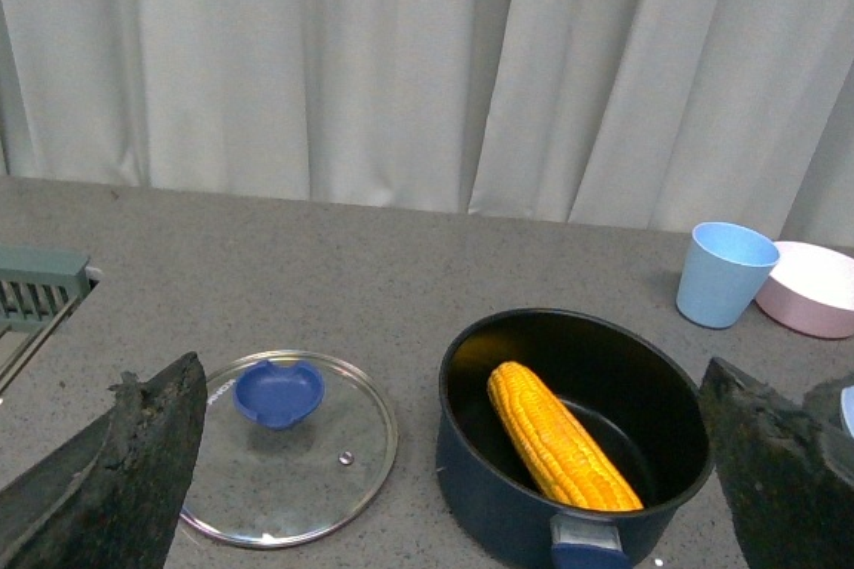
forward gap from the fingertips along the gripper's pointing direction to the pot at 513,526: 0.14 m
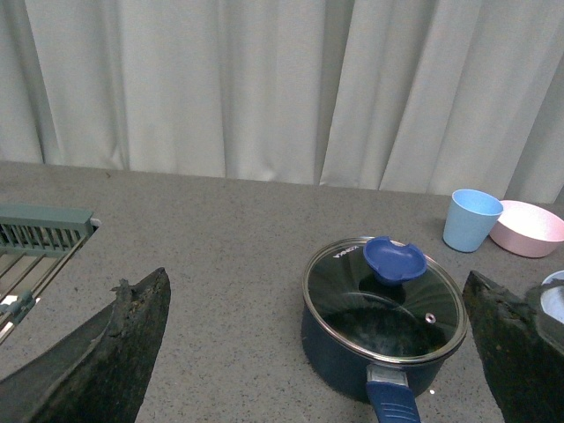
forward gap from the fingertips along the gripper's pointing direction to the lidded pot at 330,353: 0.14 m
